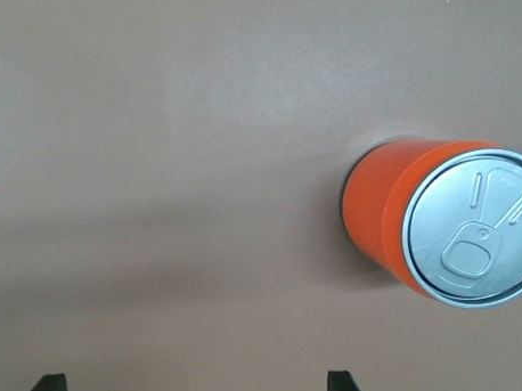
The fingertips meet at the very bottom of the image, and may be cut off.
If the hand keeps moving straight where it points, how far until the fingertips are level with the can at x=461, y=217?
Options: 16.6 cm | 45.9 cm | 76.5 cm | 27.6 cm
27.6 cm
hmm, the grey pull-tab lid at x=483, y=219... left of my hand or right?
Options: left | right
right
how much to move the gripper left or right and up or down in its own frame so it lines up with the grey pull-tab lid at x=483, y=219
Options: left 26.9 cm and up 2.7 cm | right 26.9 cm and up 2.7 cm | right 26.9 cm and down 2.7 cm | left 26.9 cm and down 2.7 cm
right 26.9 cm and up 2.7 cm
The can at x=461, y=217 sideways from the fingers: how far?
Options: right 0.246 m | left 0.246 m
right 0.246 m
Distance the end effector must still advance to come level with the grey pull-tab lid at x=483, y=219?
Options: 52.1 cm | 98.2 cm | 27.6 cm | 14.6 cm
27.6 cm
